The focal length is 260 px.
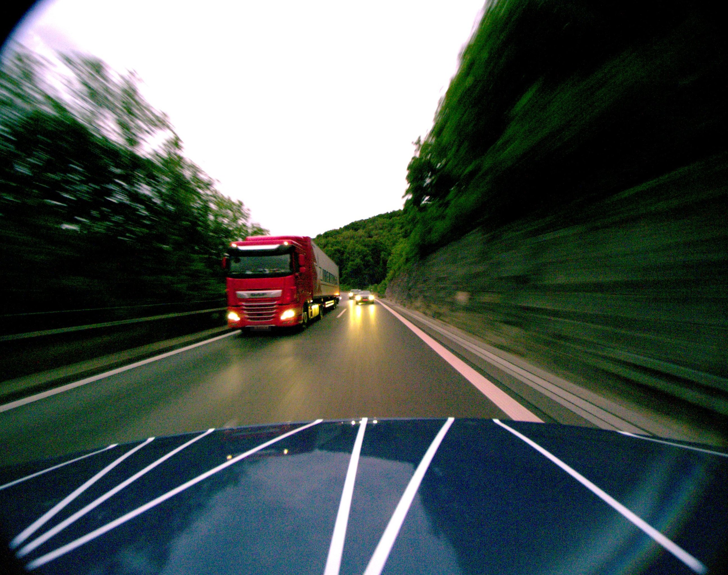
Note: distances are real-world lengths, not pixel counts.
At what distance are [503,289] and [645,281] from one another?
11.0 ft

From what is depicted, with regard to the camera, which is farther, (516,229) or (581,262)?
(516,229)

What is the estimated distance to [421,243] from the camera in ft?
61.6

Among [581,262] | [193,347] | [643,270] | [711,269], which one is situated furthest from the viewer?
[193,347]

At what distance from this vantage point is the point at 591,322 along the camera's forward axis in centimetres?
389

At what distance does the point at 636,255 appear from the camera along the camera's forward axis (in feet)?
11.7

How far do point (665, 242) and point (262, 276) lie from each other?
9287 millimetres

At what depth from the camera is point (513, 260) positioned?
21.8ft

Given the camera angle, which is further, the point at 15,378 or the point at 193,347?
the point at 193,347

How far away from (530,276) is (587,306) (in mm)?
1823

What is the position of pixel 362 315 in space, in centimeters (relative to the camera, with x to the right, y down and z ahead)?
(-20, 154, 1597)

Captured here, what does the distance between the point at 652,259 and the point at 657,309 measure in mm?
705

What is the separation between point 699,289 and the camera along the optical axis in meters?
2.75

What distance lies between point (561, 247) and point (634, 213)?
1.32 metres

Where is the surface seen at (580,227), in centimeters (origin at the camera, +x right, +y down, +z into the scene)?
(400, -117, 475)

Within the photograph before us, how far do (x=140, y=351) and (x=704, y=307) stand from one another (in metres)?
10.7

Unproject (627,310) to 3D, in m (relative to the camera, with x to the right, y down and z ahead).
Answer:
(3.52, 0.27, 3.43)

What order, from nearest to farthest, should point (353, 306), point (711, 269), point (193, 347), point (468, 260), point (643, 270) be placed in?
point (711, 269), point (643, 270), point (193, 347), point (468, 260), point (353, 306)

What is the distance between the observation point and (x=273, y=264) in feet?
34.9

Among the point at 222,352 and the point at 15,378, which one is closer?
the point at 15,378

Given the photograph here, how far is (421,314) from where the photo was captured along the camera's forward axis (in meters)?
14.5

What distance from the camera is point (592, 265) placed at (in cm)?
425

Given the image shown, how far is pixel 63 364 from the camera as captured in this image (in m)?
5.19
